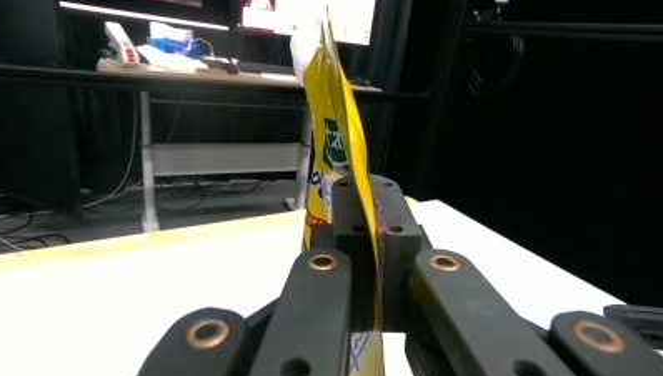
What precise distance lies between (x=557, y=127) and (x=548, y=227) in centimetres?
32.9

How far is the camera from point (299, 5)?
1.512m

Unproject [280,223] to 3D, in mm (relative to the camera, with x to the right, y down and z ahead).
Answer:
(-71, 50, 507)

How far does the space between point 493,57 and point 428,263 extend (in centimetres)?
148.6

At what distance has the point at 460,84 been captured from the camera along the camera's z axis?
4.638 ft

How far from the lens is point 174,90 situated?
95.8cm

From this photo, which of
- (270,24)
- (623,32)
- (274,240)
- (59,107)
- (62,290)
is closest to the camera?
(62,290)

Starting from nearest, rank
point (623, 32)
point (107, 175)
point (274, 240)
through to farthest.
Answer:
point (274, 240) < point (623, 32) < point (107, 175)

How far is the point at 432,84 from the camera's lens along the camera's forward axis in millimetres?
1423

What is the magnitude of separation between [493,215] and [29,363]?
1.390 metres

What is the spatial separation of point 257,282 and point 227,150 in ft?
4.594

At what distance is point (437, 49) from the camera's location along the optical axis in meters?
1.387

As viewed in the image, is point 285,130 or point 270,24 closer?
point 270,24

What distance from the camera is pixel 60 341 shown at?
0.909ft

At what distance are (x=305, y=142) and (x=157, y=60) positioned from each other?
820 mm

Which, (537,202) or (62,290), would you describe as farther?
(537,202)

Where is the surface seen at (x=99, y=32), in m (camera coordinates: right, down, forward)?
(-0.936, -0.628, 1.416)

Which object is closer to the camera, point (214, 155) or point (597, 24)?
point (597, 24)

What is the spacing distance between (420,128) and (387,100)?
0.846 ft

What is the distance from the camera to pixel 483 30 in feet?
4.178

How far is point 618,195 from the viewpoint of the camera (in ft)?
3.412

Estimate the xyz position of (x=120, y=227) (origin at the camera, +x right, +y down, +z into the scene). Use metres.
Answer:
(-0.951, 0.177, 1.603)

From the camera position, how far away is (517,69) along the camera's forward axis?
1.266 m
